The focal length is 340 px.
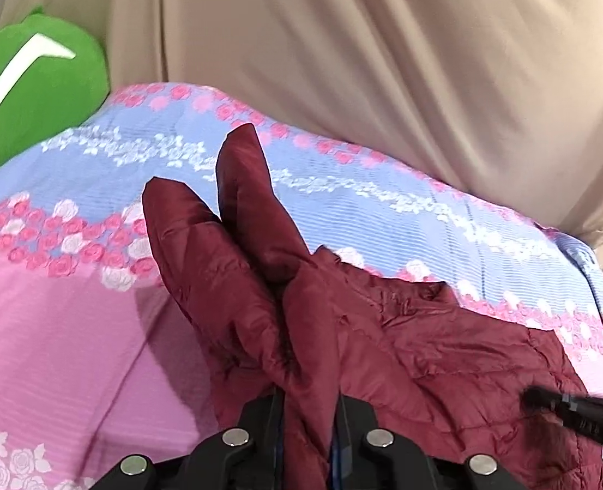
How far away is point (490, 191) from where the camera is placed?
0.668 metres

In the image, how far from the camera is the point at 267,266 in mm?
130

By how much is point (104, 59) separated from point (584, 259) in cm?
112.1

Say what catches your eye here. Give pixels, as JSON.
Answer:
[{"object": "maroon puffer jacket", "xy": [446, 368]}, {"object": "flowered bed cover", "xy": [10, 324]}]

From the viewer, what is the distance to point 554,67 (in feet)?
1.417

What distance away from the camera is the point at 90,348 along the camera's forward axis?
0.763 feet

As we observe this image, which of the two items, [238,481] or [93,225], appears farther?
[93,225]

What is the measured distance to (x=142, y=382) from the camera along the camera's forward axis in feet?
0.739

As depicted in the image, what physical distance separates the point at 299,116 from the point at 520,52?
1.429ft

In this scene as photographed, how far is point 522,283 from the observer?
0.524m

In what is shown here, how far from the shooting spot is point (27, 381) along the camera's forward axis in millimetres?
185

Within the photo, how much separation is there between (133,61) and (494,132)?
700 millimetres

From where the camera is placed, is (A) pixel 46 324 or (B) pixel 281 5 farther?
(B) pixel 281 5

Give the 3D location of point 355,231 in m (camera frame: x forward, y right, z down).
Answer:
(0.483, 0.077, -0.020)

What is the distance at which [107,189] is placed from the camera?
0.406m

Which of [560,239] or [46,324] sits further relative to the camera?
[560,239]

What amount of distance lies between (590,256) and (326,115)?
69.6cm

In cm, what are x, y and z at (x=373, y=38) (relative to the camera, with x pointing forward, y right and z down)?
(47.1, 11.4, -34.2)
